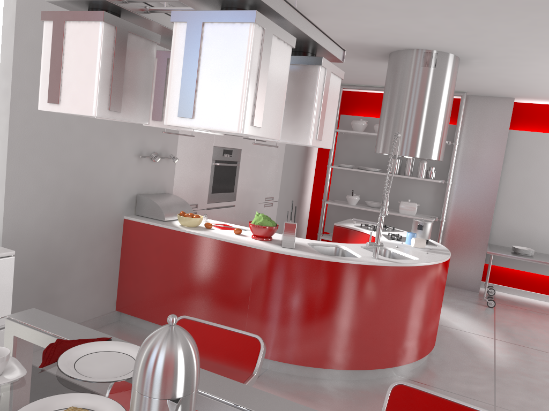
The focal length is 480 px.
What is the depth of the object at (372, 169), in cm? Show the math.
Edges: (363, 167), (380, 169)
Real span ≈ 24.1 cm
Span in pixels = √((380 - 363)² + (169 - 167)²) = 17 px
Distance = focal length · real span / span in pixels = 480 · 24.1 / 17 = 680.5 cm
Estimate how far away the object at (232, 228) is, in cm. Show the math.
Edges: (212, 225), (250, 229)
Real span ≈ 30.9 cm
Span in pixels = √((250 - 212)² + (229 - 225)²) = 38 px
Distance = focal length · real span / span in pixels = 480 · 30.9 / 38 = 390.3 cm
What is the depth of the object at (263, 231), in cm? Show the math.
Edges: (248, 224), (277, 228)
Real span ≈ 22.3 cm
Span in pixels = √((277 - 248)² + (228 - 224)²) = 29 px
Distance = focal length · real span / span in pixels = 480 · 22.3 / 29 = 369.1 cm
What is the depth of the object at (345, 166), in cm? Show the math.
Edges: (337, 165), (354, 166)
Real span ≈ 23.7 cm
Span in pixels = √((354 - 337)² + (166 - 165)²) = 17 px
Distance = focal length · real span / span in pixels = 480 · 23.7 / 17 = 669.2 cm
